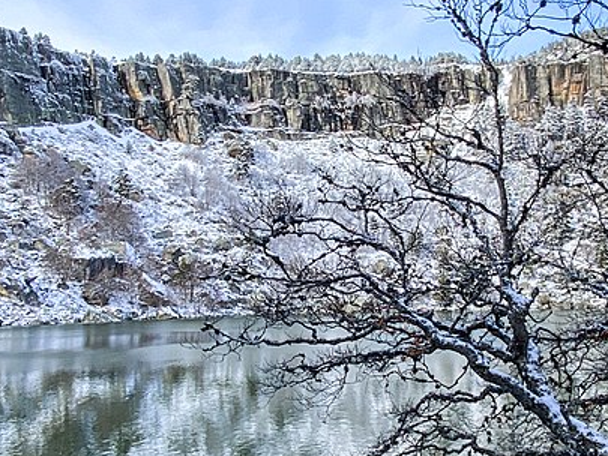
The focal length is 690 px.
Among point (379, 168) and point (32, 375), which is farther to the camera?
point (32, 375)

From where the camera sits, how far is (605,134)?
5386 millimetres

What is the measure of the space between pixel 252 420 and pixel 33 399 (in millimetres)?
8594

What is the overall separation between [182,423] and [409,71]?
16594 mm

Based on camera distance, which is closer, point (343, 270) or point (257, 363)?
point (343, 270)

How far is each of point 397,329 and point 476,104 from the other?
166 centimetres

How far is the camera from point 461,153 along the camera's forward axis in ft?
17.1

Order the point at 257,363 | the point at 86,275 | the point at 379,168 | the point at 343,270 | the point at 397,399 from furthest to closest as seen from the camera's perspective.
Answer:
the point at 86,275
the point at 257,363
the point at 397,399
the point at 379,168
the point at 343,270

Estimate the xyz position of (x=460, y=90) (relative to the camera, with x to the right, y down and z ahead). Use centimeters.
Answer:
(114, -99, 498)

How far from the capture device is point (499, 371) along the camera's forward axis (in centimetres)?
396

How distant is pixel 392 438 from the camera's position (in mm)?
4584

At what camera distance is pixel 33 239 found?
250ft

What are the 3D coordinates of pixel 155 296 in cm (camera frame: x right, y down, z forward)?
(-1558, 731, 7367)

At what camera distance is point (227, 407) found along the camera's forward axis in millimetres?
22727

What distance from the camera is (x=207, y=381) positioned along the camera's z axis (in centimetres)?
2802

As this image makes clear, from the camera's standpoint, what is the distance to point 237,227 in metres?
4.93

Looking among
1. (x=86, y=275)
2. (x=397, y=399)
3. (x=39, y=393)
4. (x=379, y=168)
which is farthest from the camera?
(x=86, y=275)

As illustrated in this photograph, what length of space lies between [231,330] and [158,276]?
29468 millimetres

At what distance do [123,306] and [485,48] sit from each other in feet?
230

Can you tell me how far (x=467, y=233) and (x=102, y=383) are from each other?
2533 cm

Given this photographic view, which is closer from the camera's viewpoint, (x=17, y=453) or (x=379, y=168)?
(x=379, y=168)

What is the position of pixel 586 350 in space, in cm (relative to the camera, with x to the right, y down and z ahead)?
(200, 86, 467)

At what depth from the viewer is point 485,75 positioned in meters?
5.11
